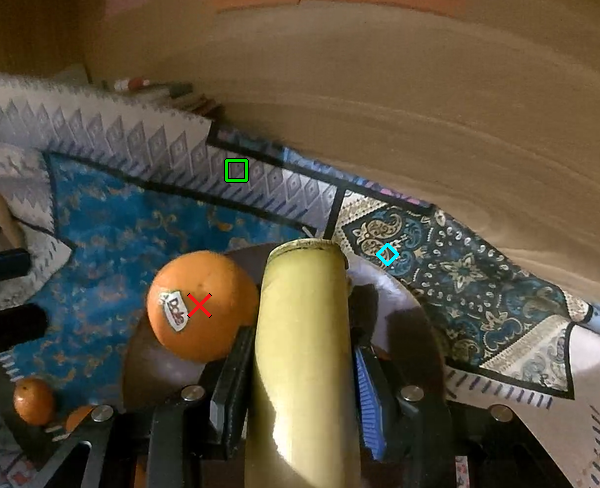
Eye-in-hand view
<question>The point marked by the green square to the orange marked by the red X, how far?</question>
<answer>About 5.2 inches apart.</answer>
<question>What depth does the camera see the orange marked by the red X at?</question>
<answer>5.7 inches from the camera.</answer>
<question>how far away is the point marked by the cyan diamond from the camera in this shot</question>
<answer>Somewhere near 9.5 inches.</answer>
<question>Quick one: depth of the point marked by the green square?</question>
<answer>The depth is 9.5 inches.</answer>
